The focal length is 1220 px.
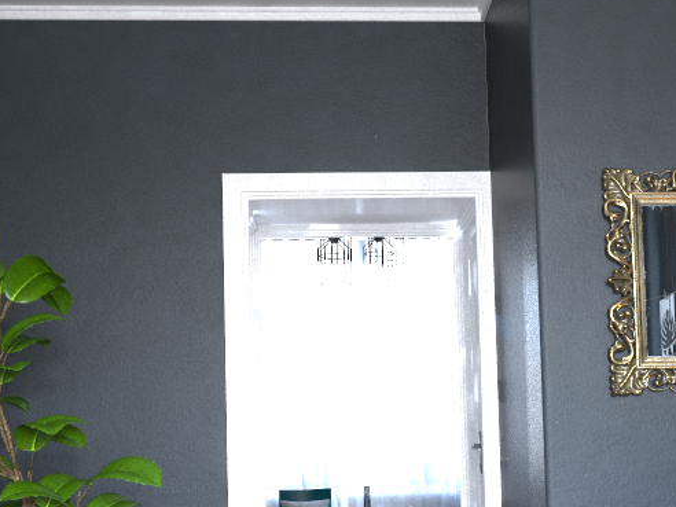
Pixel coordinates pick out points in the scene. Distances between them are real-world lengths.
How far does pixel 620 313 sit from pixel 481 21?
1.87 meters

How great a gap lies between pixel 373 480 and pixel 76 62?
5.12 metres

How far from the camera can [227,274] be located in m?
5.17

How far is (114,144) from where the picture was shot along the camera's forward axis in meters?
5.29

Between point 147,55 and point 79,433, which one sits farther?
point 147,55

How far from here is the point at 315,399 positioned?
9.66 meters

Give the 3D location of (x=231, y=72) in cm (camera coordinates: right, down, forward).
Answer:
(-45, -77, 534)

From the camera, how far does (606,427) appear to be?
3984 mm

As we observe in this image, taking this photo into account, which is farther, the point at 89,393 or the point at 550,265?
the point at 89,393

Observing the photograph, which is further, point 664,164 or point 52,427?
point 664,164

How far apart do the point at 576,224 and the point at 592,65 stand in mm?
556

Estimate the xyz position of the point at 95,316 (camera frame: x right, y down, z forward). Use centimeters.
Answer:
(-100, 27, 517)

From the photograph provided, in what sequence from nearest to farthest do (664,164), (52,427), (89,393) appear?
(52,427) → (664,164) → (89,393)

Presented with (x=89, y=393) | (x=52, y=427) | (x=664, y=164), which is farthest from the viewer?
(x=89, y=393)

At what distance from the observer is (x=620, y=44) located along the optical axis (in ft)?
13.8

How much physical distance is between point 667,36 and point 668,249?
75 cm

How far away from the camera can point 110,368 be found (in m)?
5.14

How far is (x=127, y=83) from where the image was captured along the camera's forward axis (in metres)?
5.33

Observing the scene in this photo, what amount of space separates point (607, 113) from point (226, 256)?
5.89 ft

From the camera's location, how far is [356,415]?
9.62 m

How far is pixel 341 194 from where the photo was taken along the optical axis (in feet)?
17.2

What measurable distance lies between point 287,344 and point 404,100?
15.1 ft

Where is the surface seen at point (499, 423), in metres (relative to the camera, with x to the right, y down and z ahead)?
(0.68, 0.71, 5.05)
